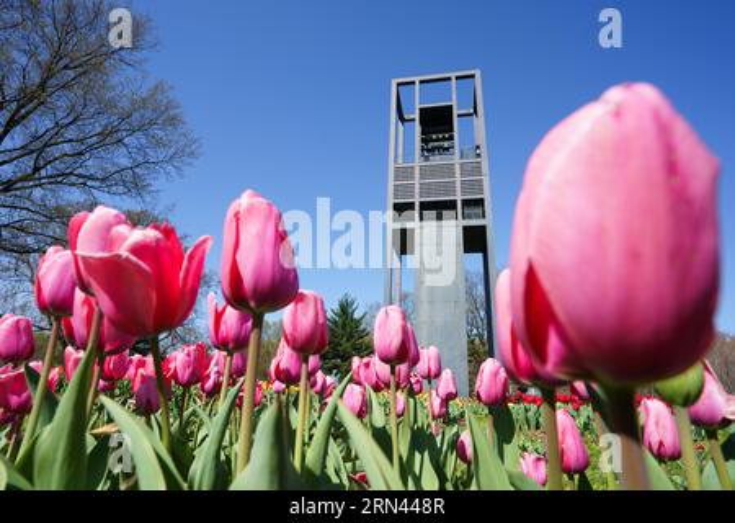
Query: What's nearer the camera in this picture, the green stem near (249, 394) or the tulip bud near (306, 324)?
[A] the green stem
[B] the tulip bud
Result: A
Query: If I'm looking through this camera, how far away is pixel (618, 397)?
[A] 11.0 inches
[B] 30.2 inches
[C] 6.6 inches
[D] 18.2 inches
Result: A
Query: distance camera pixel (665, 143)
[A] 10.2 inches
[B] 19.6 inches
[C] 5.3 inches
[D] 37.7 inches
Result: A
Query: Find the depth of pixel (103, 281).
[A] 9.6 inches
[B] 15.8 inches
[C] 26.2 inches
[D] 5.8 inches
Result: B
Query: Pixel (69, 422) closer than 30 inches to the lens?
[A] No
[B] Yes
Result: B
